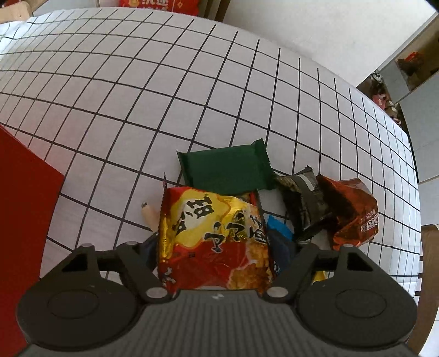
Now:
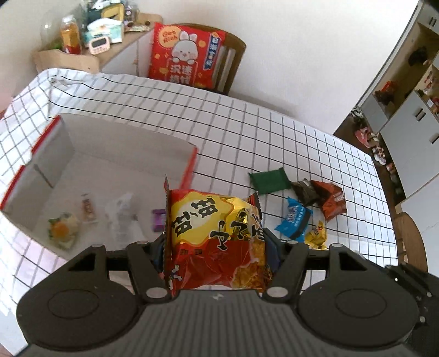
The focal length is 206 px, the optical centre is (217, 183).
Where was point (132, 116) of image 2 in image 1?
[31, 65]
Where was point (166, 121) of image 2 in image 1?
[69, 61]
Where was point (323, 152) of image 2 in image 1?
[346, 116]
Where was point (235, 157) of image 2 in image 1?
[161, 114]
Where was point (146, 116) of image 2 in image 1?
[46, 61]
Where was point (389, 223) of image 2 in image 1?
[417, 245]
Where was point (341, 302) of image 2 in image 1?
on the gripper
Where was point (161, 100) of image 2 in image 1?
[77, 33]
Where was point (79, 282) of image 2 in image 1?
on the gripper
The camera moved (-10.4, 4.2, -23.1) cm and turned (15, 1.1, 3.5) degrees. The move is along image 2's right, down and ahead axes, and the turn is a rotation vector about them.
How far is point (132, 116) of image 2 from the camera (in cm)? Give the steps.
Match in image 1: (31, 65)
Lens distortion: too large to triangulate
Estimated depth ≈ 44.4 cm
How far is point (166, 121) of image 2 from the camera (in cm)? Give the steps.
Match in image 1: (69, 61)
Lens distortion: too large to triangulate
Estimated depth ≈ 45.7 cm
